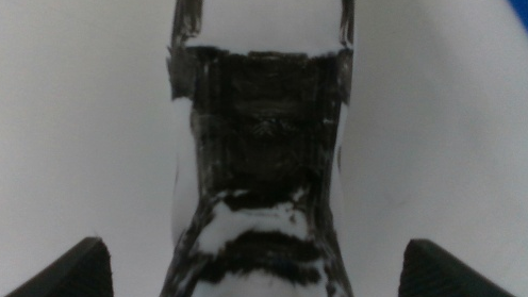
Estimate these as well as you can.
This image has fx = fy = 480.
Give the fingertip-relative position of the shoe, gripper frame. Answer in cm.
right by 0.0 / up by 3.2 / back by 0.1
